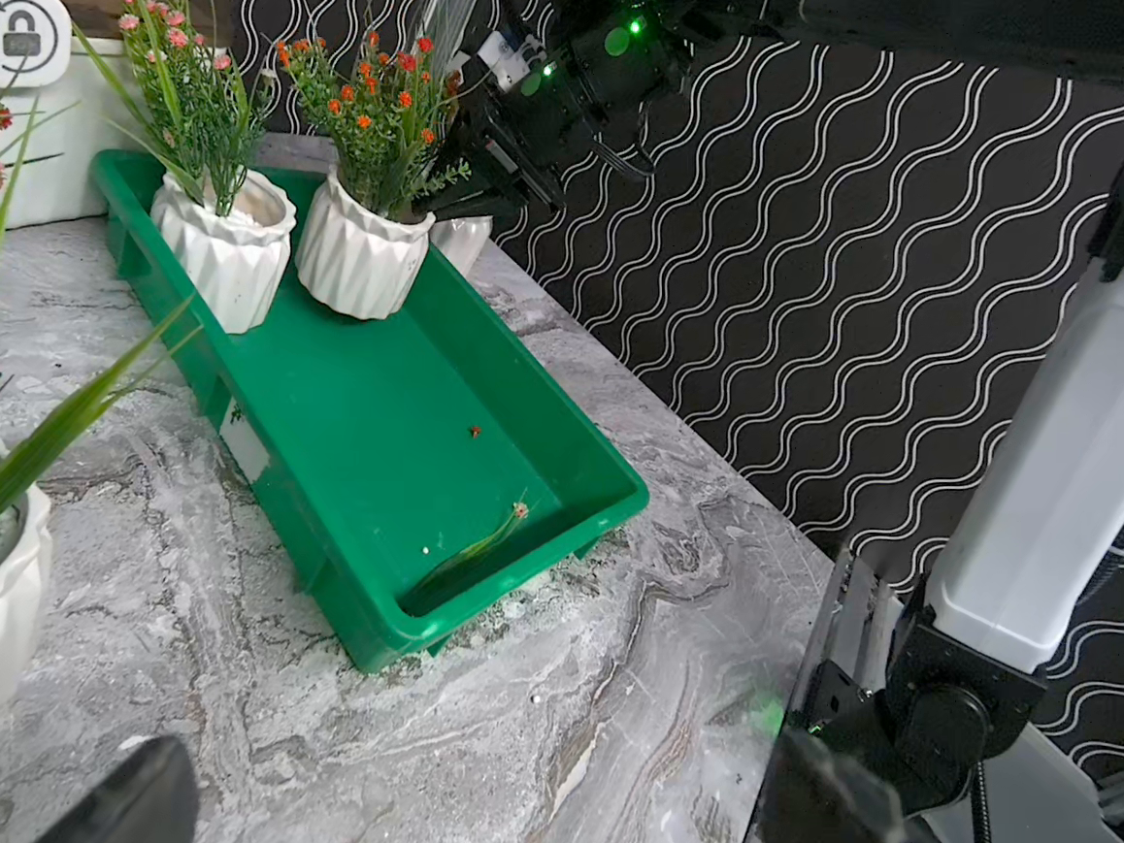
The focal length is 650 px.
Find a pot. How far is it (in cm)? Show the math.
Location: (364, 254)
Edge pixels: (332, 309), (375, 214)
Size in pixels = sqrt((375 - 332)**2 + (309 - 214)**2) = 104 px
Physical size ~ 7.5 cm
Depth = focal length * physical size / size in pixels = 650 * 7.5 / 104 = 46.9 cm
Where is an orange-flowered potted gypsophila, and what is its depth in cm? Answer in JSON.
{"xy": [383, 105], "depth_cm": 44.5}
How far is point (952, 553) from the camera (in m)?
0.368
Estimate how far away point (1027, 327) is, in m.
0.549
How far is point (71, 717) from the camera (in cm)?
26.4
